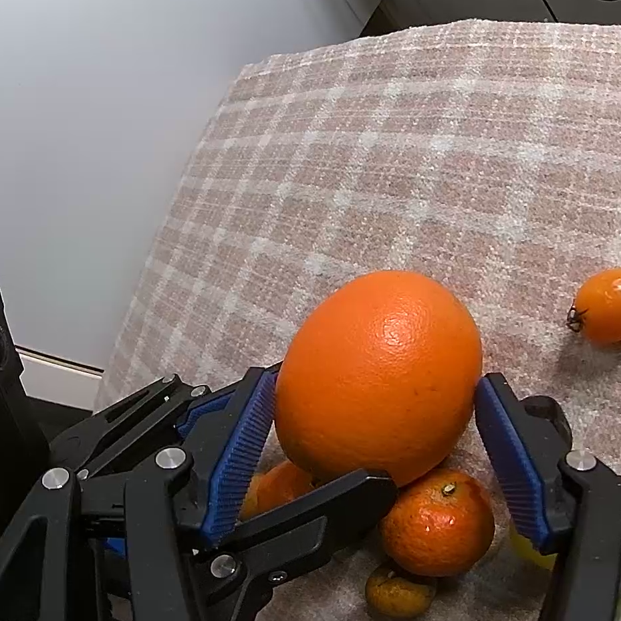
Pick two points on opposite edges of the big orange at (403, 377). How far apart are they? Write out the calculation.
Real size ~ 5.9 cm
Edge pixels: (280, 370), (475, 382)
Size in pixels = sqrt((475 - 280)**2 + (382 - 370)**2) = 195 px
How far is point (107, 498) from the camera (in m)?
0.06
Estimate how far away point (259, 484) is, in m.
0.15
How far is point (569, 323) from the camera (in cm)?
12.8
